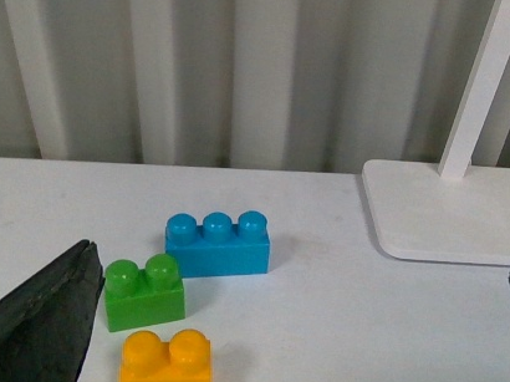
- Before grasping the yellow block at <167, 370>, should you move the gripper right? (Y/N)
- N
- Forward gap along the tool axis between gripper tips and the yellow block at <167, 370>? [cm]
- about 14.7 cm
